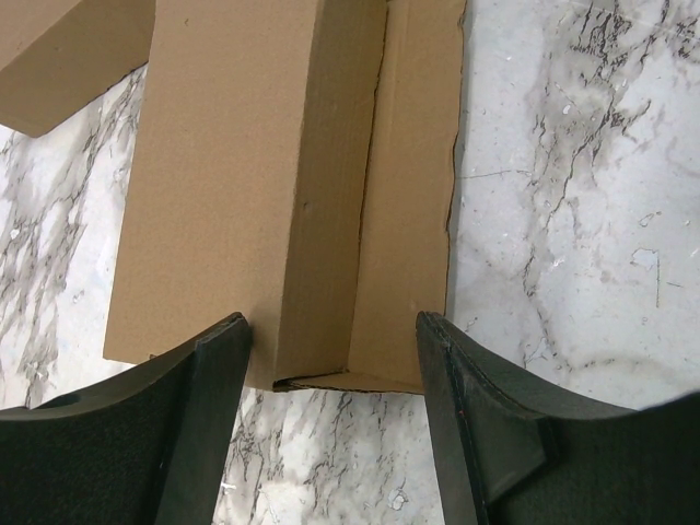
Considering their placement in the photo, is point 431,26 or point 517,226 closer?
point 517,226

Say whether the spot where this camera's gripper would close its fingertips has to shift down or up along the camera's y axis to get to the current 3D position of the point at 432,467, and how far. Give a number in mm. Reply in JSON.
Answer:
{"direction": "down", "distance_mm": 60}

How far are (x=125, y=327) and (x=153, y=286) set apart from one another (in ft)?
0.075

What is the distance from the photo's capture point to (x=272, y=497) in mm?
197

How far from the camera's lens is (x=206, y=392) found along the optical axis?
102 mm

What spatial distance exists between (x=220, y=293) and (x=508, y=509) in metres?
0.120

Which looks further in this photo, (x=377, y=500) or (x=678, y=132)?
(x=377, y=500)

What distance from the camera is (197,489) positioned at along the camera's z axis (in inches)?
3.81

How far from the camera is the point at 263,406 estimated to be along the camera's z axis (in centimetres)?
20.6

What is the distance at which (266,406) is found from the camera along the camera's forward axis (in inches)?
8.08

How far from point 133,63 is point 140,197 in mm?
156

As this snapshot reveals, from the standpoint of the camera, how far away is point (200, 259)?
0.542 ft

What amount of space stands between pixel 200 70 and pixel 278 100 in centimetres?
4.6

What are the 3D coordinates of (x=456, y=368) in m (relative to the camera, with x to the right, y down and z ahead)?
(0.023, 0.022, 0.097)

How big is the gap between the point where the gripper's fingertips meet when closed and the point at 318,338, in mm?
19

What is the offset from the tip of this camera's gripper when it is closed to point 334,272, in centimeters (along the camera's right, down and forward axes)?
(-0.1, -1.7, 2.2)

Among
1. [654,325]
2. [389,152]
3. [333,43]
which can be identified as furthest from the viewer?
[389,152]

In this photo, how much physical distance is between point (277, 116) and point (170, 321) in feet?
0.293

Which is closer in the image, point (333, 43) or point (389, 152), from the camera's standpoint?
point (333, 43)

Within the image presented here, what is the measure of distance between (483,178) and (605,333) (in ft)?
0.242

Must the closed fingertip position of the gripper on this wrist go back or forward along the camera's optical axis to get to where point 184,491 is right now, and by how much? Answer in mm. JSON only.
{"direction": "back", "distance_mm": 60}

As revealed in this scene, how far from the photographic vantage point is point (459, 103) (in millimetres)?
182

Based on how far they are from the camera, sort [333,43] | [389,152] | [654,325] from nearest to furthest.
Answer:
[654,325]
[333,43]
[389,152]

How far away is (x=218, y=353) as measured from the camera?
112 millimetres

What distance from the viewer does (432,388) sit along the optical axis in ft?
0.407

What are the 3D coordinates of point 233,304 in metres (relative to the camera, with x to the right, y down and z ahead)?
(-0.044, 0.013, 0.156)

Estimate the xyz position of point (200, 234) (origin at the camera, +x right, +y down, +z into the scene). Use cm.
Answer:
(-6.0, -1.3, 16.7)
